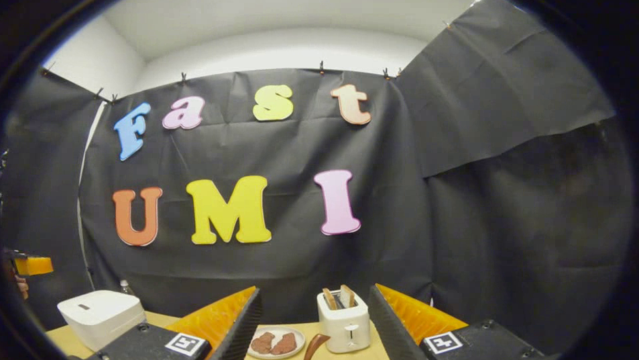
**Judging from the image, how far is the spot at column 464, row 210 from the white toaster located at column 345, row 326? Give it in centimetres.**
about 66.4 cm

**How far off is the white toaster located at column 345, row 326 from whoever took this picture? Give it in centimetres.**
about 42.0 cm

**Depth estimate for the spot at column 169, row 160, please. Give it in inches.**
about 31.7 in

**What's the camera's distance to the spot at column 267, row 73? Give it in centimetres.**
about 109.1 cm

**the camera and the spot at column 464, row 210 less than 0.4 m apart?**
no

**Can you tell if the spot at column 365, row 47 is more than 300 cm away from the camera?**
no

